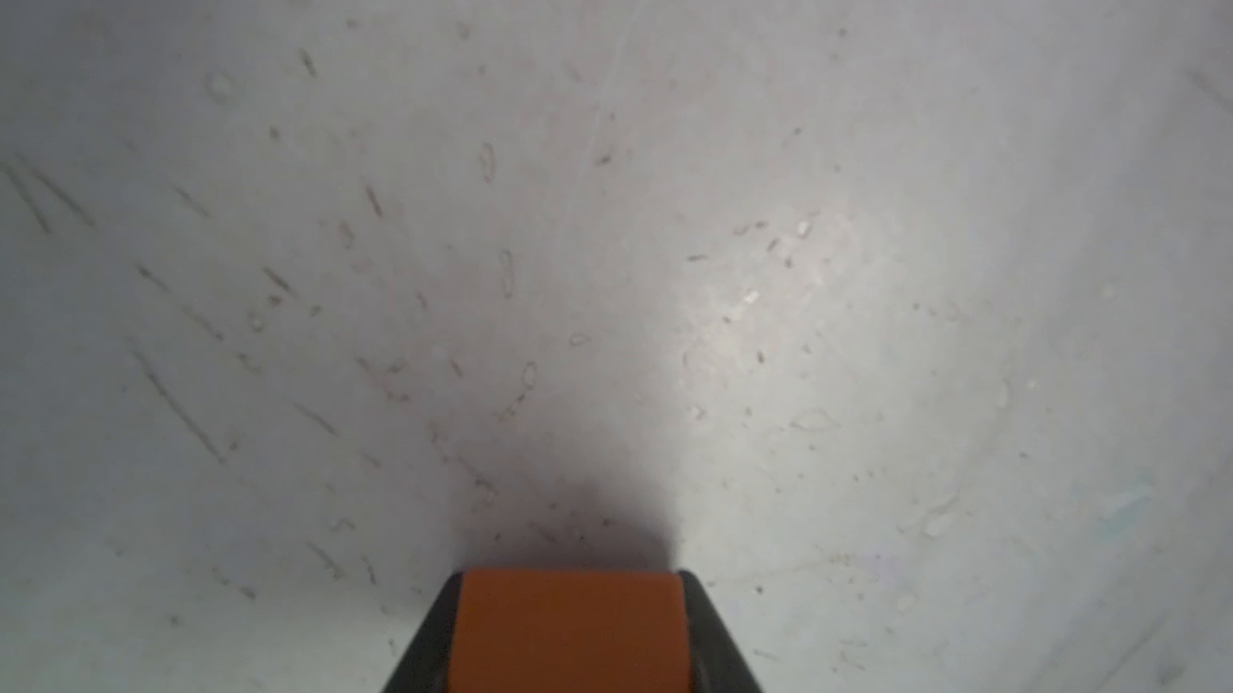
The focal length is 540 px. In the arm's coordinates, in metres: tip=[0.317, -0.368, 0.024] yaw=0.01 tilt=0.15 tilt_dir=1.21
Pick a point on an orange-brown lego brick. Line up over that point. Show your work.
Orange-brown lego brick: at (571, 644)
Going straight down, the gripper lands at: (573, 588)
Error right in the image ≈ -0.002 m
Error up in the image ≈ 0.014 m (measured parallel to the ground, though from here the point appears below the landing spot)
Image right, in the arm's axes = (cos(yaw), sin(yaw)) = (cos(0.01), sin(0.01)) = (1.000, 0.010)
Image up, in the arm's axes = (-sin(yaw), cos(yaw)) = (-0.010, 1.000)
Move = error right × image right + error up × image up = -0.002 × (1.000, 0.010) + 0.014 × (-0.010, 1.000) = (-0.002, 0.014) m
New position = tip + move = (0.317, -0.368) + (-0.002, 0.014) = (0.315, -0.354) m
Distance to move = √((-0.002)² + 0.014²) = 0.014 m
Lined up to begin with (within 0.02 m)? 0.014 < 0.02, so yes
